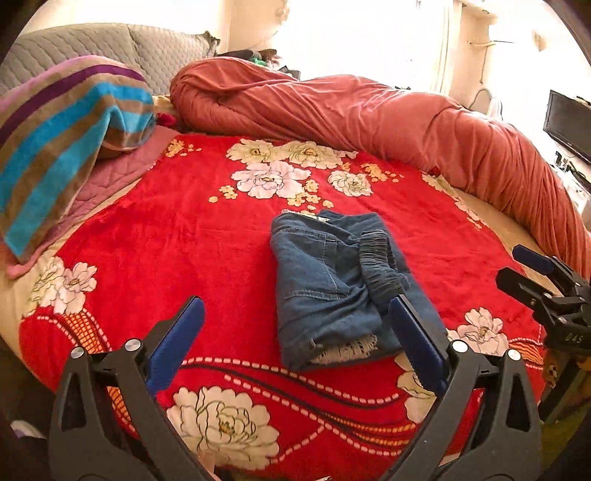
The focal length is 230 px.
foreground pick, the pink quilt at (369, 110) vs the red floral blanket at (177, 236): The red floral blanket.
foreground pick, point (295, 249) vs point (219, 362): Point (219, 362).
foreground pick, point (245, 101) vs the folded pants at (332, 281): The folded pants at (332, 281).
